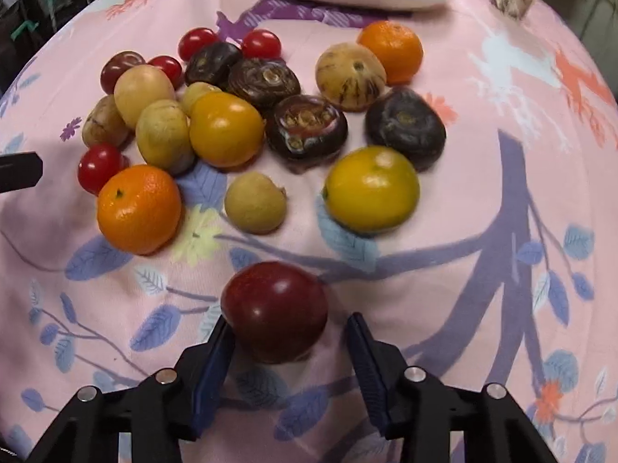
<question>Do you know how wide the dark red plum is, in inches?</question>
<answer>The physical width of the dark red plum comes out to 1.5 inches.</answer>
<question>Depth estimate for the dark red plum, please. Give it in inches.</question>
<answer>The dark red plum sits 3.7 inches from the camera.</answer>
